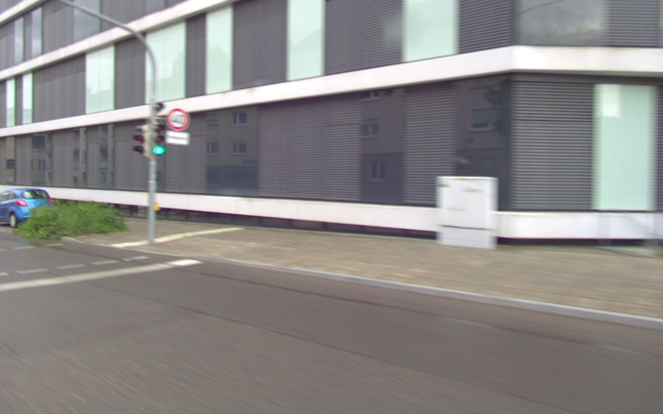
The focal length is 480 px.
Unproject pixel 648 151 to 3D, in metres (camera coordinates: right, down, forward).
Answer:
(7.21, -1.26, 11.64)

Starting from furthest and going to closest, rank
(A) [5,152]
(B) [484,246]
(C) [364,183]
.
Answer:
(A) [5,152] > (C) [364,183] > (B) [484,246]

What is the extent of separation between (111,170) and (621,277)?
20.4m

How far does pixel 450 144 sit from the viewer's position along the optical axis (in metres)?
11.9

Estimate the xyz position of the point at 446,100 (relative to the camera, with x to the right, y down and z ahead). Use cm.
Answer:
(279, -254, 1190)

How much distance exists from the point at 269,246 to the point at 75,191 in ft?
56.1

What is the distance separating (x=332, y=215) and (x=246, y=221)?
4037 mm

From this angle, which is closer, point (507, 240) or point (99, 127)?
point (507, 240)

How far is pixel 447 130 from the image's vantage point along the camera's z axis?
12.0 metres

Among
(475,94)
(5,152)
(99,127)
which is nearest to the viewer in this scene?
(475,94)

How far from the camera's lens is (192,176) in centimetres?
1795

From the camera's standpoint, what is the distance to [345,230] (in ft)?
45.9

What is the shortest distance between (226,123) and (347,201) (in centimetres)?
573

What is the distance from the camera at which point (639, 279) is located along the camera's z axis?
7.50 metres

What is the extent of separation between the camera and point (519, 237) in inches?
428

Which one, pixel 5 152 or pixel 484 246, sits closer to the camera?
pixel 484 246

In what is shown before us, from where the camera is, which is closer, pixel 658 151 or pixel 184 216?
pixel 658 151

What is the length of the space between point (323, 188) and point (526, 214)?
5614 mm

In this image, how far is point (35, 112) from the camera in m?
26.5

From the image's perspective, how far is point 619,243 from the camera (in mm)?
11720

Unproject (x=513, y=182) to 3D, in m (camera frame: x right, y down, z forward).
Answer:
(4.06, -0.54, 11.18)

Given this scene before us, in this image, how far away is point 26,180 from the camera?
27461 mm

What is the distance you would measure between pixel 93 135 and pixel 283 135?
1249cm
